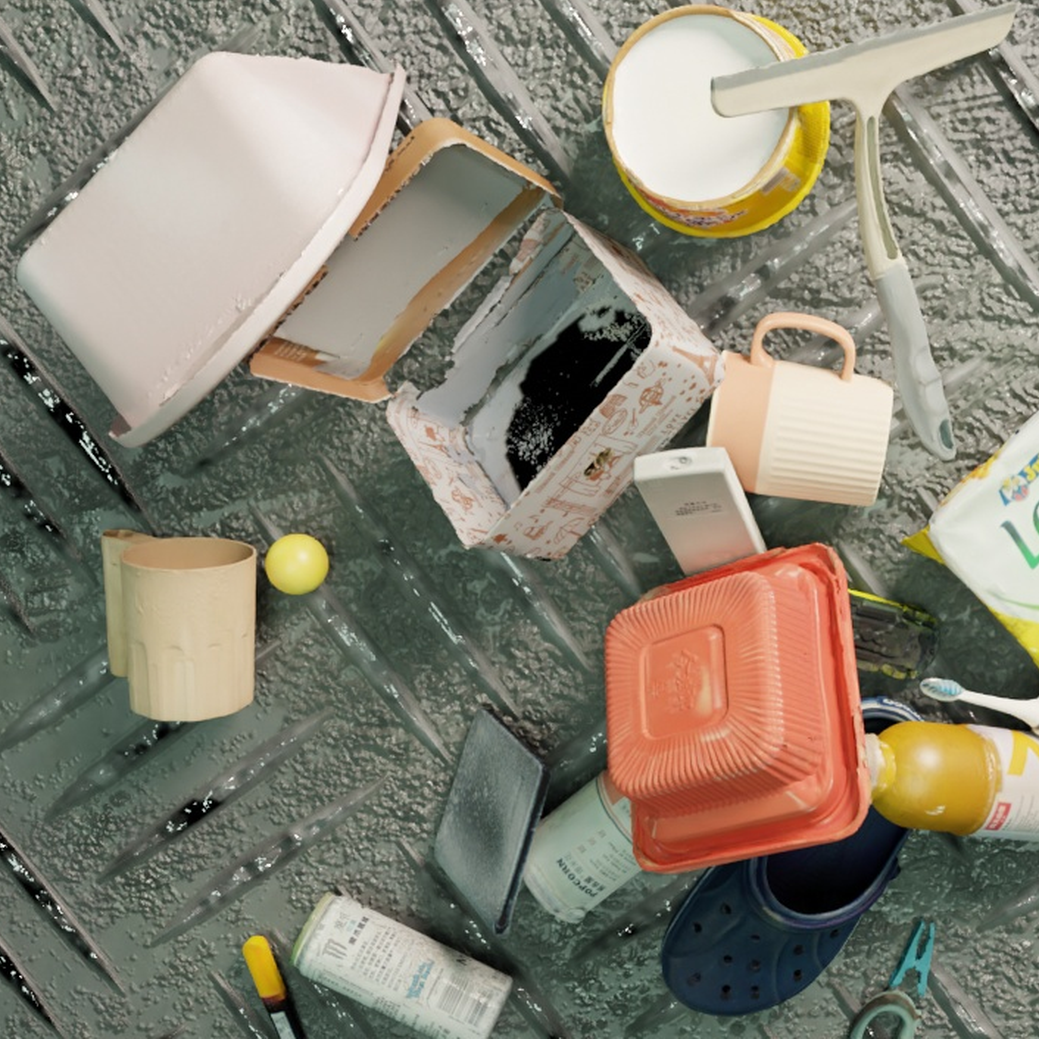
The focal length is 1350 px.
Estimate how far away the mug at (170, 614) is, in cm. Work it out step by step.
Edge pixels: (178, 536), (178, 722)
Real size ~ 12.4 cm
Size in the image = 722 - 536 = 186 px
Distance from the camera = focal length * real size / size in the image = 1350 * 12.4 / 186 = 90.0 cm
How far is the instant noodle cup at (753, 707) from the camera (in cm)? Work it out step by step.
Edge pixels: (738, 559), (736, 859)
Real size ~ 17.8 cm
Size in the image = sqrt((738 - 736)**2 + (859 - 559)**2) = 300 px
Distance from the camera = focal length * real size / size in the image = 1350 * 17.8 / 300 = 80.1 cm
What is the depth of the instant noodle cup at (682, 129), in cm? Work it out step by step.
Edge pixels: (715, 5), (715, 238)
Real size ~ 13.5 cm
Size in the image = 238 - 5 = 233 px
Distance from the camera = focal length * real size / size in the image = 1350 * 13.5 / 233 = 78.2 cm
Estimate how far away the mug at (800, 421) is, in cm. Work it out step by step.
Edge pixels: (800, 313), (800, 499)
Real size ~ 11.4 cm
Size in the image = 499 - 313 = 186 px
Distance from the camera = focal length * real size / size in the image = 1350 * 11.4 / 186 = 82.7 cm
